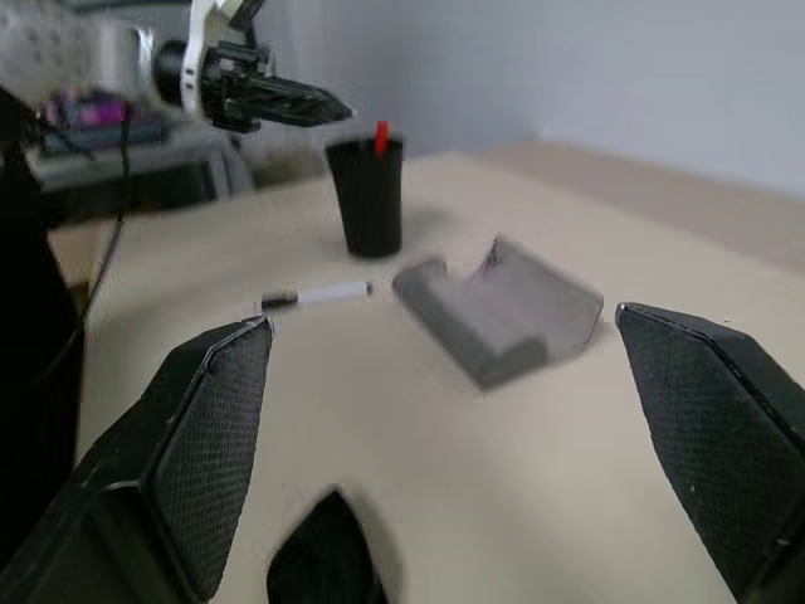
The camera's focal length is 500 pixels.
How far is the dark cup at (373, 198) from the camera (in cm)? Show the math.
Actual span: about 6.4 cm
Opposite edges: (338, 198), (400, 198)
Apparent span = 400 - 338 = 62 px
Distance = focal length * actual span / apparent span = 500 * 6.4 / 62 = 51.6 cm
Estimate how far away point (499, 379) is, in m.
0.344
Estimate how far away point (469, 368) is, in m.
0.346
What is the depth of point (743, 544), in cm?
6.5
